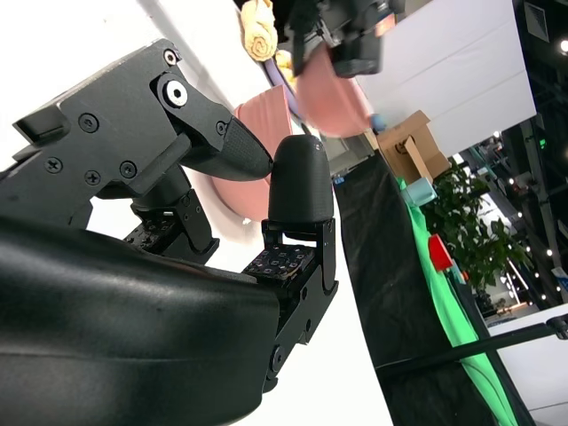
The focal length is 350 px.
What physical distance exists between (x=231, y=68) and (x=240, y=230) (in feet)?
1.00

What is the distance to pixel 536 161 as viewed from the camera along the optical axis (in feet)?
14.63

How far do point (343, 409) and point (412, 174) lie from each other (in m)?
1.81

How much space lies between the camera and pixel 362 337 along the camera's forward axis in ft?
1.74

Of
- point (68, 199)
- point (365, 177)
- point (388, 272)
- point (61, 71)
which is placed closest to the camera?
point (68, 199)

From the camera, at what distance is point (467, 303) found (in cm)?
120.1

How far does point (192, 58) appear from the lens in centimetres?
42.4

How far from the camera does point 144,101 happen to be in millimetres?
77

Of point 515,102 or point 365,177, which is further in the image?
point 515,102

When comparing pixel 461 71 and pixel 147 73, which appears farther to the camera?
pixel 461 71

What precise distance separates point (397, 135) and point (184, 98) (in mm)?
2074

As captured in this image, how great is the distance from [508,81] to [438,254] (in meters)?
1.74

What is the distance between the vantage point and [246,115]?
326mm

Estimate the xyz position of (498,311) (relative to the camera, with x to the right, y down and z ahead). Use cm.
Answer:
(288.1, 132.1, 471.3)

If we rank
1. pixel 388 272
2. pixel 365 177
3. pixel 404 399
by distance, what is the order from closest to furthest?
1. pixel 404 399
2. pixel 388 272
3. pixel 365 177

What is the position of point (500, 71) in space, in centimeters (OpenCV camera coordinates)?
(126.9, -85.3, 205.6)

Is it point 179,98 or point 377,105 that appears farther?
point 377,105

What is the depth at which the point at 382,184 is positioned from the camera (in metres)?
1.08

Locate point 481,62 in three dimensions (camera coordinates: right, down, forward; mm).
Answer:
(1138, -890, 2021)

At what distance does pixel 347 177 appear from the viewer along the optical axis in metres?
1.16

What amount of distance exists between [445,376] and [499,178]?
505.6 centimetres

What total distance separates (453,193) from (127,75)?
12.754 feet

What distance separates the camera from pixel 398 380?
758mm
